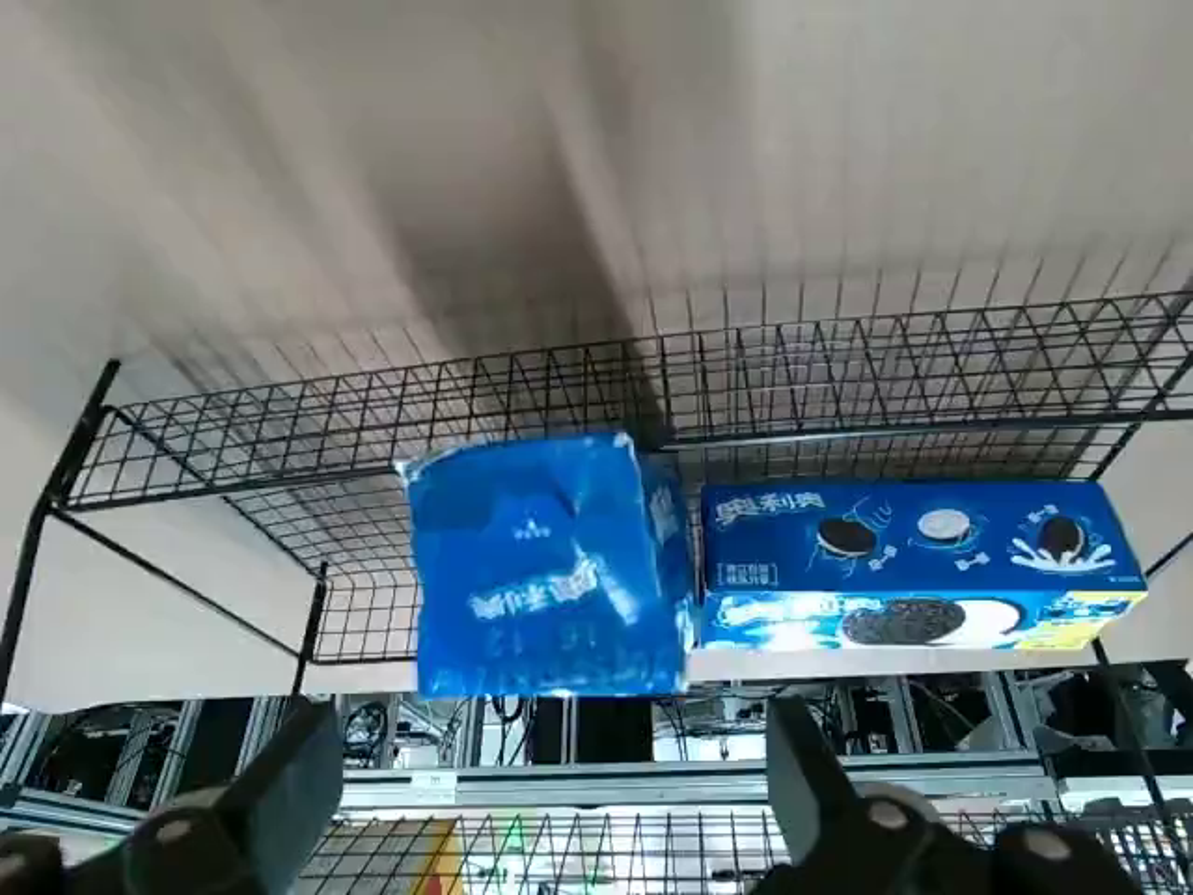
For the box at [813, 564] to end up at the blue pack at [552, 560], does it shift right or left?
left

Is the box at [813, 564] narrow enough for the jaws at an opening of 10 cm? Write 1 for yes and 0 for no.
1

